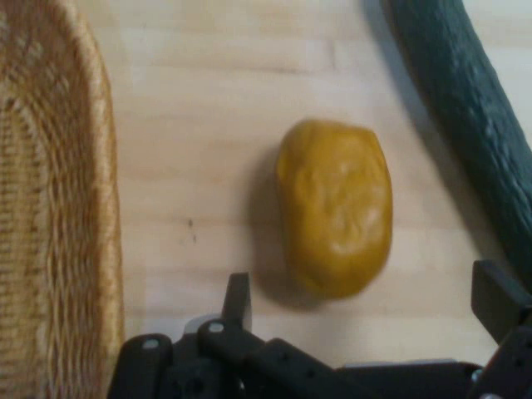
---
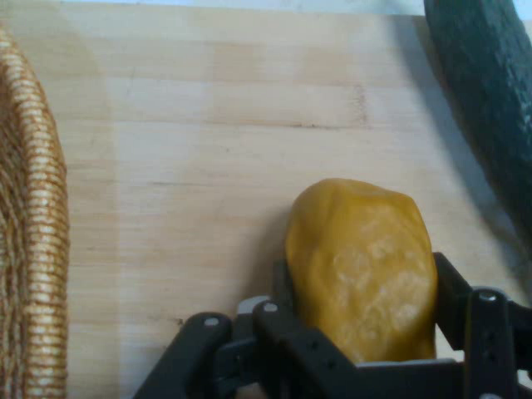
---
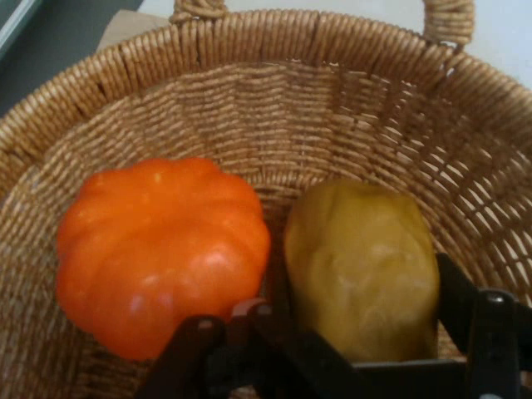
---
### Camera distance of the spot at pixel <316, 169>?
0.235 m.

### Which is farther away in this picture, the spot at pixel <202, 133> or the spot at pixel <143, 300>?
The spot at pixel <202, 133>.

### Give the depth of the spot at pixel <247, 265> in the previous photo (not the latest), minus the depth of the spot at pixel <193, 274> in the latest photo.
0.065 m.

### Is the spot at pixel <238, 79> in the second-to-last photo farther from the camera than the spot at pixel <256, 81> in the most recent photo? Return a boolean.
True

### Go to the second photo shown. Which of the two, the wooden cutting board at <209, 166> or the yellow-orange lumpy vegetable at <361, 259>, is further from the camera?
The wooden cutting board.

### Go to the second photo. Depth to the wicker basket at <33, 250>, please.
0.145 m.

